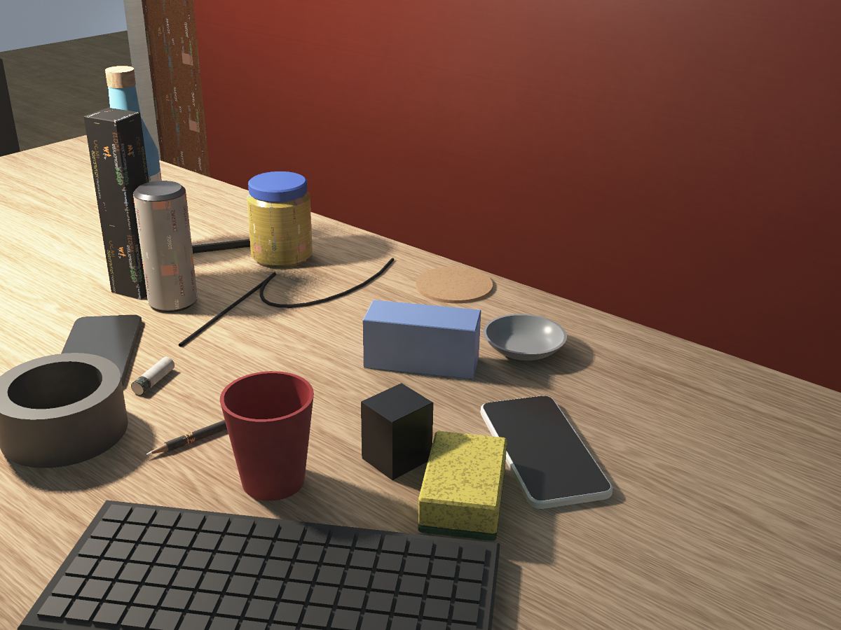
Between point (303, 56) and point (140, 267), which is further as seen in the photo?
point (303, 56)

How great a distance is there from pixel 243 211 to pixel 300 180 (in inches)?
8.02

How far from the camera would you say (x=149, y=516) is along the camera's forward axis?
690 mm

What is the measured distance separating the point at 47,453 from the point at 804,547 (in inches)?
23.48

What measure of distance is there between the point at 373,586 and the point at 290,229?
55.3 cm

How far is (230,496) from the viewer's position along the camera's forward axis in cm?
73.7

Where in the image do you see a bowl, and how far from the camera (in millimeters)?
(525, 336), 966 millimeters

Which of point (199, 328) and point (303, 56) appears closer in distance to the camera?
point (199, 328)

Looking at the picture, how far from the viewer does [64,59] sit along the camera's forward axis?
5028mm

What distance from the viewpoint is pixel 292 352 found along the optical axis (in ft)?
3.078

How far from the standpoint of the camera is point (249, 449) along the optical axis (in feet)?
2.311

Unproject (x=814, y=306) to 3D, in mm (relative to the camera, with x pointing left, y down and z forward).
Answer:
(-482, -10, 1142)

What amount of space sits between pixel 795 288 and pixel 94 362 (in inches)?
32.30

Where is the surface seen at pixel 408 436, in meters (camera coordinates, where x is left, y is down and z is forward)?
(0.010, 0.098, 0.751)

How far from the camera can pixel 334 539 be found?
670 millimetres

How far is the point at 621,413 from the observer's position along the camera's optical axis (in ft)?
2.787

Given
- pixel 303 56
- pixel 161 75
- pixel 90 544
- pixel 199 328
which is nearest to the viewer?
pixel 90 544

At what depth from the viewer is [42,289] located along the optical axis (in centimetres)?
105.5

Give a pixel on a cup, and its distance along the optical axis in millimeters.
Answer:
(271, 440), 697 millimeters
